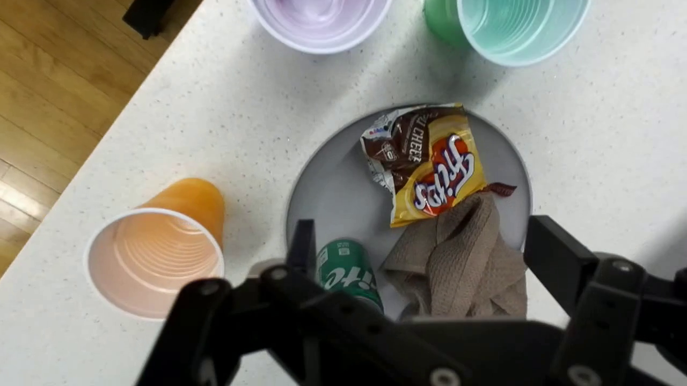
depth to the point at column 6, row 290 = 38.9 cm
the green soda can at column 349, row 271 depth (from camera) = 35.0 cm
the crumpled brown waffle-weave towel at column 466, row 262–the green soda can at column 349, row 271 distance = 10.9 cm
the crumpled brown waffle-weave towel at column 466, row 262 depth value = 36.3 cm
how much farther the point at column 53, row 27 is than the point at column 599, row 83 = 66.5 cm
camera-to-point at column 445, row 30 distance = 32.0 cm
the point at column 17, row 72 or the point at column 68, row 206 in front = the point at column 68, row 206
